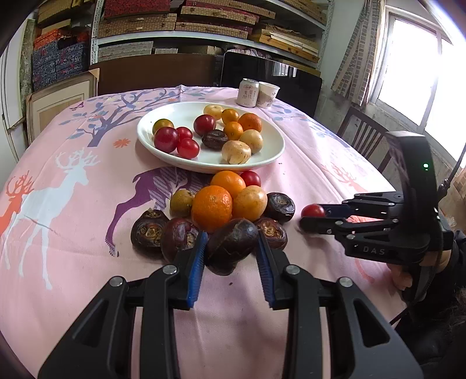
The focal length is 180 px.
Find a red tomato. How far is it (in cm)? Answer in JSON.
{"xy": [188, 147], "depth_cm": 23.6}
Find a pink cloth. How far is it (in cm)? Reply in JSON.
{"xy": [88, 195], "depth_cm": 17.6}
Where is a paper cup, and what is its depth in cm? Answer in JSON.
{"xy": [267, 91], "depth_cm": 50.9}
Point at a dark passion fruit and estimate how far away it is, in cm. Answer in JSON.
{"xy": [232, 242], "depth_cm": 10.5}
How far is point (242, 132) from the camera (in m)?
0.298
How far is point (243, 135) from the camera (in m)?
0.280
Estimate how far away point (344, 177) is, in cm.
31.7
